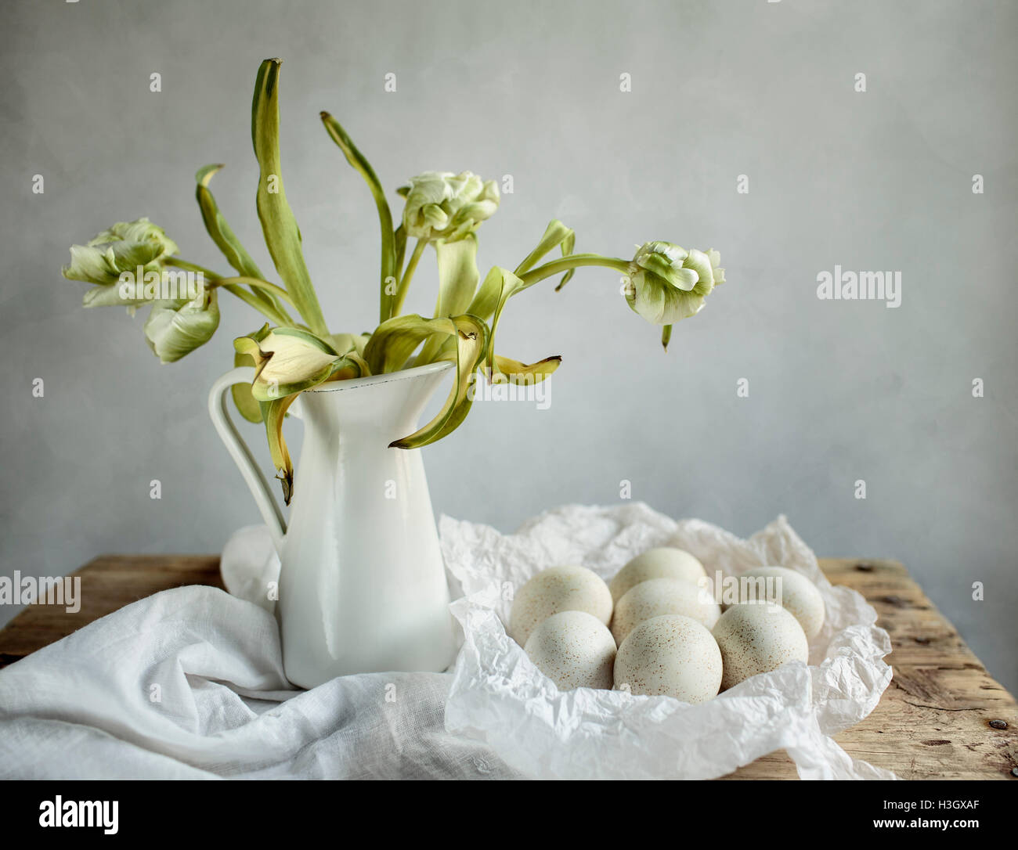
Question: Depth to the pitcher handle, please. Answer in centimetres.
Answer: 64.0 centimeters

Question: What depth would a depth sensor at the camera report for the white egg at 662,605? Answer in centimetres.
Answer: 64.9 centimeters

Question: Where along the depth axis is the crumpled white paper, counting from the camera? Answer in centimetres.
Answer: 54.8 centimeters

Question: Let me know the depth of the tulip stem at 243,292. Answer in centimetres.
Answer: 62.6 centimeters

Question: What's the distance from my viewpoint to the surface at 339,529? Answer in centimetres.
Answer: 60.8 centimeters

